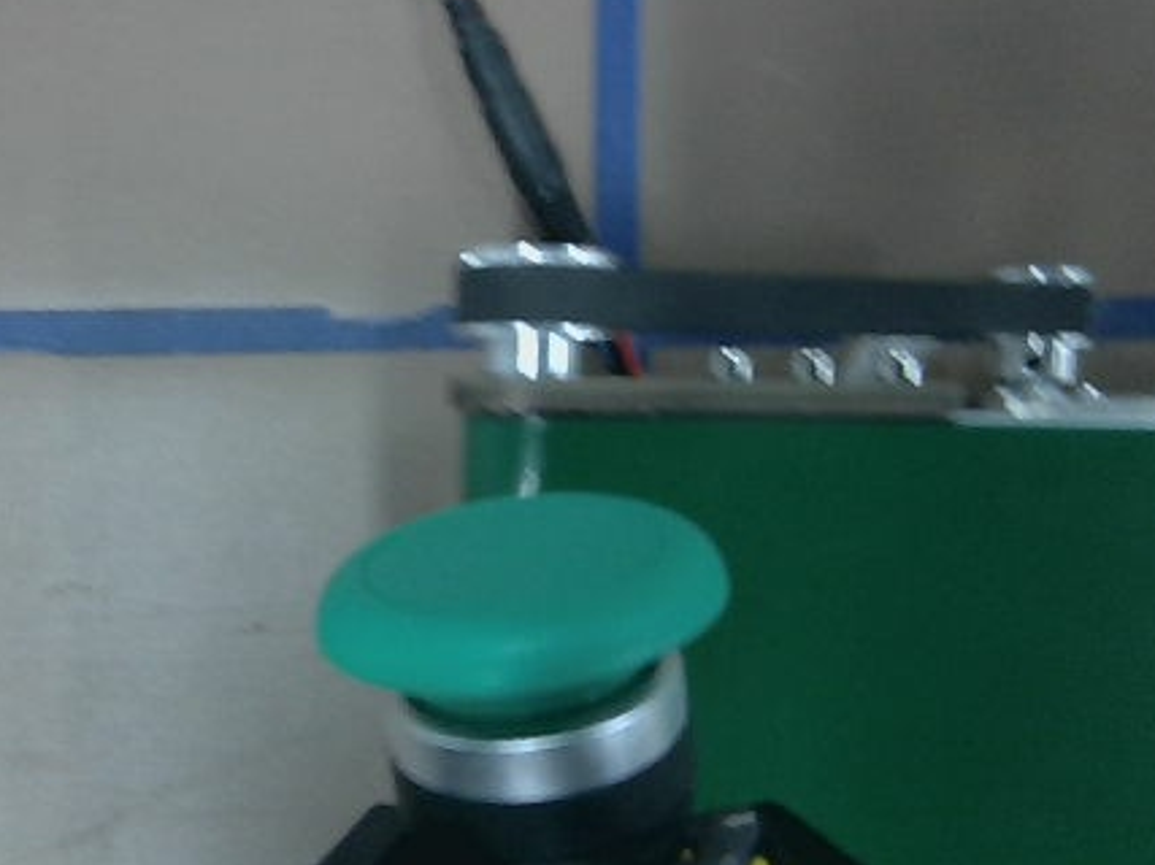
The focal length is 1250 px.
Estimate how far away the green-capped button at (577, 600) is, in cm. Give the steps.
Real size ~ 4.2 cm
Edge pixels: (321, 628), (725, 585)
Size in pixels = sqrt((725 - 321)**2 + (628 - 585)**2) = 406 px
Depth = focal length * real size / size in pixels = 1250 * 4.2 / 406 = 12.9 cm
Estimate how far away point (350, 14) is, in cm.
26.7
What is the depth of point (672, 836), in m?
0.124
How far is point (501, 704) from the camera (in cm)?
11.8
